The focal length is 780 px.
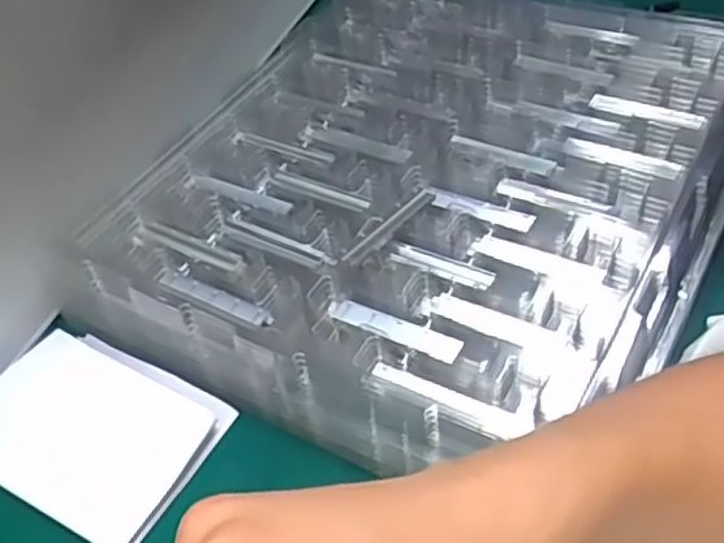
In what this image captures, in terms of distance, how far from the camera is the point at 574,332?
443 mm

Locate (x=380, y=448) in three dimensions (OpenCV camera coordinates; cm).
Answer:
(1.0, 9.7, 42.6)

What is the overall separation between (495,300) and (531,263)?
0.120 feet

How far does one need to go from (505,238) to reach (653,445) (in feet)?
0.798

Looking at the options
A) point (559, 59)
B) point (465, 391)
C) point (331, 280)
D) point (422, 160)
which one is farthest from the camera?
point (559, 59)

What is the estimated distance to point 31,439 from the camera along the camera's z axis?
0.492 meters

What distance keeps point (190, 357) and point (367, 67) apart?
0.303 metres

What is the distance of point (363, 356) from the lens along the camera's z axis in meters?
0.458

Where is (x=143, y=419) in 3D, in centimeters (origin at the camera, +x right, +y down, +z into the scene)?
(-13.4, 9.1, 48.1)

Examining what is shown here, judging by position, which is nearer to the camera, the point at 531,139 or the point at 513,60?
the point at 531,139

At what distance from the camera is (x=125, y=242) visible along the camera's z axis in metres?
0.547

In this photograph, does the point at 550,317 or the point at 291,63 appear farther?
the point at 291,63

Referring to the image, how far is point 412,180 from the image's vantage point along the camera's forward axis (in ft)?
1.789

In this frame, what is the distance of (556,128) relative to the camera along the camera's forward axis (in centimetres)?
58.0

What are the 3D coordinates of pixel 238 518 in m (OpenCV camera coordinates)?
(-0.032, 0.065, 0.205)

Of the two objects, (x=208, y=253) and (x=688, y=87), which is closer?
(x=208, y=253)

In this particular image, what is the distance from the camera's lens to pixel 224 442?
0.480 m

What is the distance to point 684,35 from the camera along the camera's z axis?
61.3cm

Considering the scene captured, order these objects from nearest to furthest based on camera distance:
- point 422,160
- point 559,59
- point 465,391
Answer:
point 465,391
point 422,160
point 559,59

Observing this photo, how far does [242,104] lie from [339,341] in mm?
256

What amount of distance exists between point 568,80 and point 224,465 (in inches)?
15.43

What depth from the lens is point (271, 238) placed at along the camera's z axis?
0.531 meters

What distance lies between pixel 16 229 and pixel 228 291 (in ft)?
0.755
